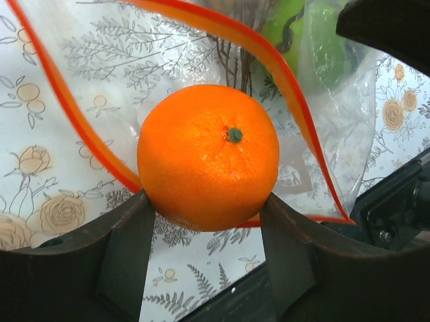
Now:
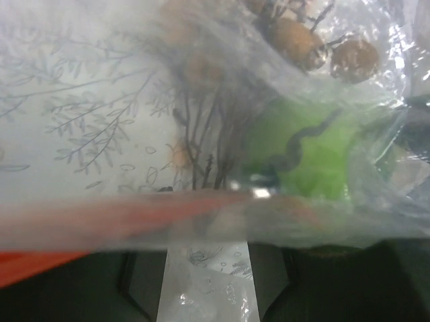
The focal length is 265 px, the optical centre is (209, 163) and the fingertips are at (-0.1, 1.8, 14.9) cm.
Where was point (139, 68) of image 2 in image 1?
[177, 43]
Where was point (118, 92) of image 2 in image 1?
[166, 59]
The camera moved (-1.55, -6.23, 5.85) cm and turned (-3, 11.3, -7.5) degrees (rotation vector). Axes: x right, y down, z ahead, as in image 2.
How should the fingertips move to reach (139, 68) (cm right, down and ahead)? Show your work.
Same point in image 1: (177, 43)
Lens distortion: small
With the camera's turn undone = (177, 43) rotated by (3, -11.3, 7.5) degrees = (139, 14)
Disparity in y = 14 - 68 = -54 px
Pixels from centre = 14 - 163 = -149 px
Depth = (focal length * move down - pixels from centre * move ahead) / disparity = (265 * (-6.23) - (-149) * 5.85) / (-54) = (-1650.95 - (-871.65)) / (-54) = -779.3 / (-54) = 14.4 cm
Right of the camera = (x - centre x) * depth / focal length = (139 - 209) * 14.4 / 265 = -3.8 cm
Down from the camera = (y - centre y) * depth / focal length = (68 - 163) * 14.4 / 265 = -5.2 cm
Offset = (right, down, depth) - fingertips = (-3.8, -5.2, 14.4) - (-0.1, 1.8, 14.9) = (-3.7, -7.0, -0.5) cm
Is that point where the fingertips would close? no
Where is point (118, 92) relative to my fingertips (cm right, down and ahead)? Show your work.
Same point in image 1: (166, 59)
Lens distortion: small
With the camera's turn undone = (166, 59) rotated by (3, -11.3, 7.5) degrees = (125, 28)
Disparity in y = 28 - 92 = -64 px
Pixels from centre = 28 - 163 = -135 px
Depth = (focal length * move down - pixels from centre * move ahead) / disparity = (265 * (-6.23) - (-135) * 5.85) / (-64) = (-1650.95 - (-789.75)) / (-64) = -861.2 / (-64) = 13.5 cm
Right of the camera = (x - centre x) * depth / focal length = (118 - 209) * 13.5 / 265 = -4.6 cm
Down from the camera = (y - centre y) * depth / focal length = (92 - 163) * 13.5 / 265 = -3.6 cm
Offset = (right, down, depth) - fingertips = (-4.6, -3.6, 13.5) - (-0.1, 1.8, 14.9) = (-4.5, -5.4, -1.4) cm
Is that point where the fingertips would close? no
